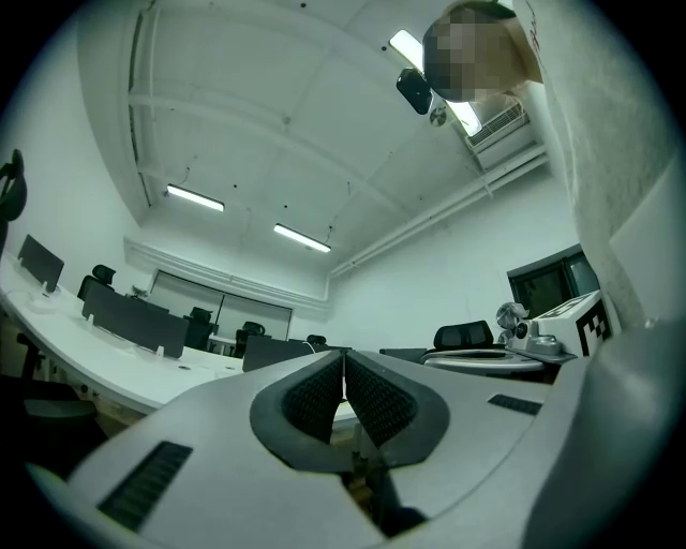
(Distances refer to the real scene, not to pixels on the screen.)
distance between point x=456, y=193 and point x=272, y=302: 14 feet
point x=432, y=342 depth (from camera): 7 feet
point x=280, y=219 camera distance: 11 feet
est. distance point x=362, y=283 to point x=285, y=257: 7 feet
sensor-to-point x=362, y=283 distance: 12 feet
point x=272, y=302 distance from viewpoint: 13 feet
